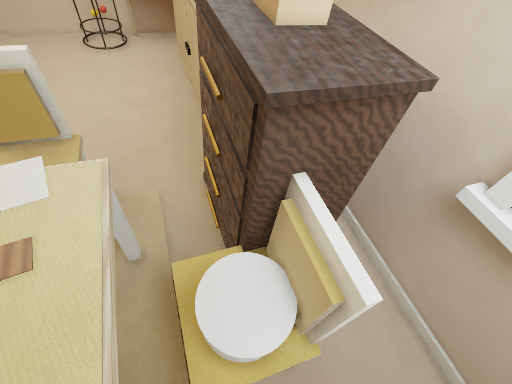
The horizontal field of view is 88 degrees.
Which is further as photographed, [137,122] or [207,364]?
[137,122]

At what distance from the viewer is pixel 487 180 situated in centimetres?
105.0

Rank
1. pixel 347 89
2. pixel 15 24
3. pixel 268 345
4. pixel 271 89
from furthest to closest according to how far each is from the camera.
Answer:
pixel 15 24, pixel 268 345, pixel 347 89, pixel 271 89

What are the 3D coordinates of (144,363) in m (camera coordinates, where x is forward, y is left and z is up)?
(1.270, 0.533, -0.820)

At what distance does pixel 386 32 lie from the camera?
135.5 cm

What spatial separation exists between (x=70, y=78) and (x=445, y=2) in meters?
3.14

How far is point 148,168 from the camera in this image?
206.7 cm

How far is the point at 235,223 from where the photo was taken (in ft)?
3.98

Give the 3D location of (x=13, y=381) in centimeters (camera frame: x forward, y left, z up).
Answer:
(62.1, 56.7, -44.3)

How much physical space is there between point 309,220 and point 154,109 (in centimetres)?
223.7

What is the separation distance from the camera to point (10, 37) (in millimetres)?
3088

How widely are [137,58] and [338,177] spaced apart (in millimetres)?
3108

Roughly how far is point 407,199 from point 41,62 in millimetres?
3688

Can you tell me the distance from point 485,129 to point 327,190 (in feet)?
2.12

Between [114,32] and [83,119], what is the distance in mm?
1806

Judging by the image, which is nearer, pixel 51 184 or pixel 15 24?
pixel 51 184

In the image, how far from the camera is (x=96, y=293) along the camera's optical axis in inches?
29.99

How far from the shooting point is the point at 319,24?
2.917ft

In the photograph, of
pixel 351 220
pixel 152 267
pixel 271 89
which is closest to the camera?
pixel 271 89

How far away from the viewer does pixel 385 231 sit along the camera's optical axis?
5.332 feet

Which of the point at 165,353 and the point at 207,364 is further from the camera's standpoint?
the point at 165,353

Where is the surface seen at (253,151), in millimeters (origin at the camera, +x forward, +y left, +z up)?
(811, 8, 124)

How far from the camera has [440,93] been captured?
115.8 cm
